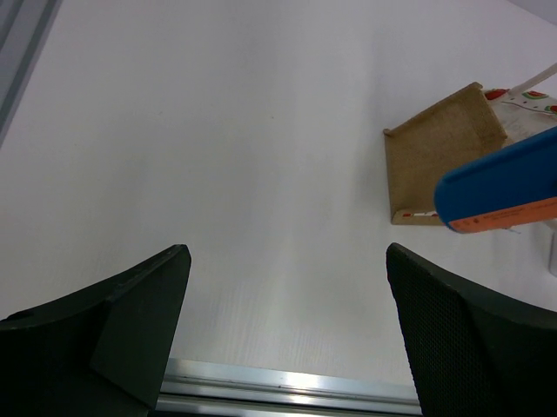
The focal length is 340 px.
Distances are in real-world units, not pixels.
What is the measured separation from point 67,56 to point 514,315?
18.31 inches

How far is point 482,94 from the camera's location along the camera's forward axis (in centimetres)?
34.5

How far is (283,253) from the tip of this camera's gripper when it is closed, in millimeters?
261

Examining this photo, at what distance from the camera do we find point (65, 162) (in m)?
0.355

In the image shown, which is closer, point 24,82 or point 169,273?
point 169,273

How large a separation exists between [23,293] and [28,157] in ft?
0.448

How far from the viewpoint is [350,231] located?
0.442 metres

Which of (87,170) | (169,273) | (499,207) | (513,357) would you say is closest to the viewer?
(513,357)

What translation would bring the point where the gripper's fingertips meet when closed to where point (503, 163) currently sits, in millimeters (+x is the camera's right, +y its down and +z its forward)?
(148, -50, 78)

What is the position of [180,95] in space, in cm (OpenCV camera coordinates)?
(-12.3, -13.6, 40.8)

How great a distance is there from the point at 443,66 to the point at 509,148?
1.289 feet

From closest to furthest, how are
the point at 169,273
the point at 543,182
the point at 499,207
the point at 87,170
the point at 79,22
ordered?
1. the point at 169,273
2. the point at 543,182
3. the point at 499,207
4. the point at 87,170
5. the point at 79,22

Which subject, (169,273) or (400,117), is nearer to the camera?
(169,273)

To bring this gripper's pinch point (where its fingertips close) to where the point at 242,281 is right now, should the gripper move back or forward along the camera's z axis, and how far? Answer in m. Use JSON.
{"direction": "forward", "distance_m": 0.238}

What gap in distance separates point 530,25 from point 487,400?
82.0cm

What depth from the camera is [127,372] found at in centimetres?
9.5

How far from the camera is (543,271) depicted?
0.533 meters

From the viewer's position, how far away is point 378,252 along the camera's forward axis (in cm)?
44.8

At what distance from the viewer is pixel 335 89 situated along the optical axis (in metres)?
0.478

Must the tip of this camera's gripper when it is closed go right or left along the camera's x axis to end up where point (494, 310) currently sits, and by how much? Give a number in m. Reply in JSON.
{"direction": "right", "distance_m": 0.048}

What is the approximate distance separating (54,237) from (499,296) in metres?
0.381

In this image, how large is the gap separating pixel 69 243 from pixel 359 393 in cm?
36.6

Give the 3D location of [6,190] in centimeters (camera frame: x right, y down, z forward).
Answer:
(-27.5, -1.8, 33.4)

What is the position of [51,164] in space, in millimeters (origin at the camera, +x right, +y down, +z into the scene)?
(-241, -47, 351)

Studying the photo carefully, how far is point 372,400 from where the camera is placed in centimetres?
40.8

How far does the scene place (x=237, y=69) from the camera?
43.7 cm

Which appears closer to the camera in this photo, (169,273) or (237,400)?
(169,273)
